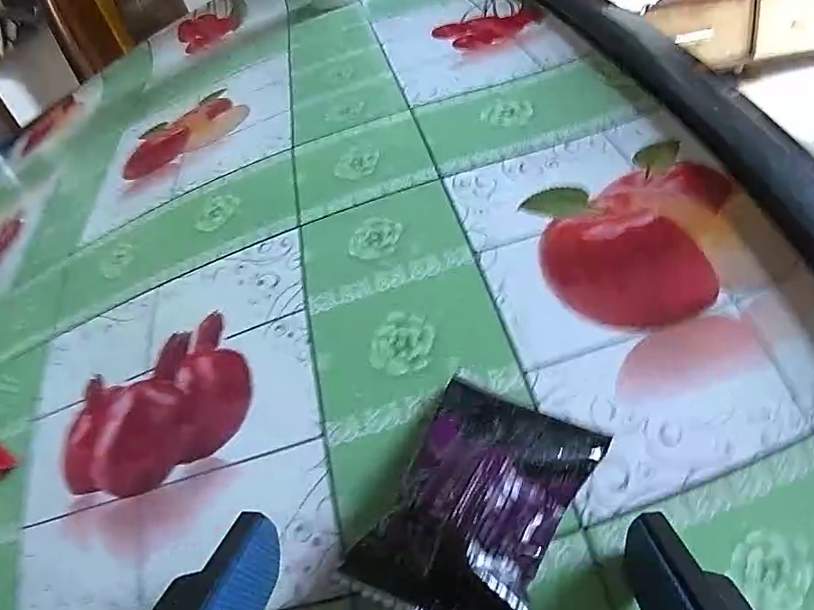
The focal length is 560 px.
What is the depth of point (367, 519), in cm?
13.7
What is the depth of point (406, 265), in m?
0.182
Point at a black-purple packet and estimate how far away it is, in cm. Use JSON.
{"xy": [477, 509], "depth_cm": 11.6}
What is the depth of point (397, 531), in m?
0.118
